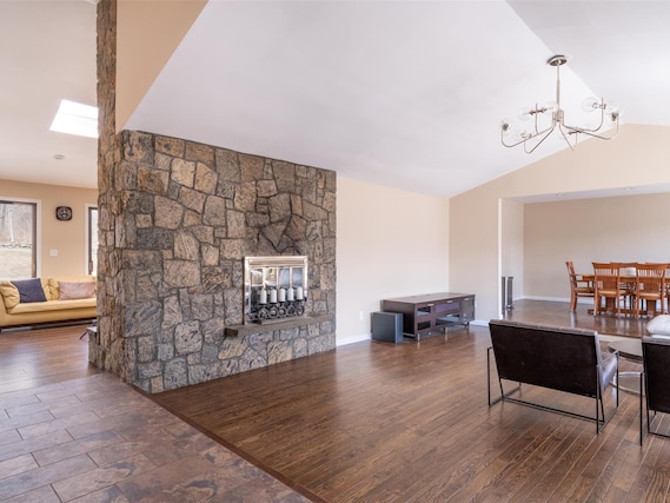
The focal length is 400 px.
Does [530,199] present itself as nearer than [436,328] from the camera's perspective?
No

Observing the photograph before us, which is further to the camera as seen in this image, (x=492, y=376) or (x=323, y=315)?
(x=323, y=315)

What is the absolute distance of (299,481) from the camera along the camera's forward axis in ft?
7.61

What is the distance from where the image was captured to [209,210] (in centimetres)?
416

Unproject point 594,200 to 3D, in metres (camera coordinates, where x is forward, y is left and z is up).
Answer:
(9.47, -6.00, 1.17)

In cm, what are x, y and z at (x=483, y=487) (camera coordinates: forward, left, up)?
(231, -85, -135)

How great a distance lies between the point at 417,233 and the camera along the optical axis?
23.8ft

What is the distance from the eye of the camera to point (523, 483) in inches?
93.0

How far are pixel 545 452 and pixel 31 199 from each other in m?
8.86

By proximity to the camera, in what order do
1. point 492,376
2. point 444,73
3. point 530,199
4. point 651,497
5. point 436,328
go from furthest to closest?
point 530,199, point 436,328, point 492,376, point 444,73, point 651,497

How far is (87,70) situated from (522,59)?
4.56m

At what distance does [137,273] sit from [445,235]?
592 cm

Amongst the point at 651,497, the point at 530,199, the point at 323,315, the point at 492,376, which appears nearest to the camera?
the point at 651,497

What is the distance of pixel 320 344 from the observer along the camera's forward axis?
17.8 ft

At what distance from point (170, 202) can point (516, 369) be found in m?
3.53

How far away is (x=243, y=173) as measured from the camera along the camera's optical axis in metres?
4.50

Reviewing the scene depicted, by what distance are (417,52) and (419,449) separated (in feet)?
10.0

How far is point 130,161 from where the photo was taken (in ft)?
11.8

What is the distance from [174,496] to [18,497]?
780mm

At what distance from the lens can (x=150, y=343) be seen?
368 centimetres

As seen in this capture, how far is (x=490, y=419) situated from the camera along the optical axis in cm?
327

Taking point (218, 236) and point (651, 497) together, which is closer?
point (651, 497)

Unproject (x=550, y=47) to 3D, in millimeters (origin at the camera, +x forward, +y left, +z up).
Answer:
(3623, -1916, 1815)
